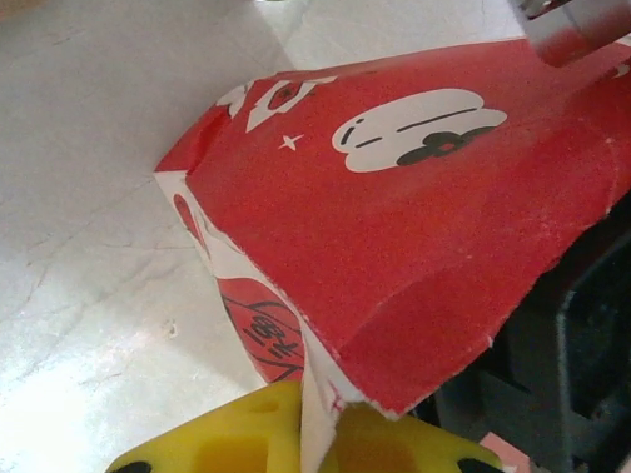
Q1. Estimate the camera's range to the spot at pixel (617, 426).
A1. Close to 101 millimeters.

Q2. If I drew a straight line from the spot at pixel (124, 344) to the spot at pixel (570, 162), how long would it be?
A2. Around 260 millimeters.

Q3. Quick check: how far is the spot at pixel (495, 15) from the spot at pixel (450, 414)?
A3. Straight line: 373 millimeters.

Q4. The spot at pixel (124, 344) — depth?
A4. Depth: 278 millimeters.

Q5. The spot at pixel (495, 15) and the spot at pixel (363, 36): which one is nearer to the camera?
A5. The spot at pixel (363, 36), by the look of it.

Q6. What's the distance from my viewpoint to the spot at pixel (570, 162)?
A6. Looks like 78 millimeters.

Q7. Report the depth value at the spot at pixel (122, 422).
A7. Approximately 286 millimeters.

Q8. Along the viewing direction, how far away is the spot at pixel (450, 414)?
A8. The spot at pixel (450, 414) sits about 96 millimeters away.

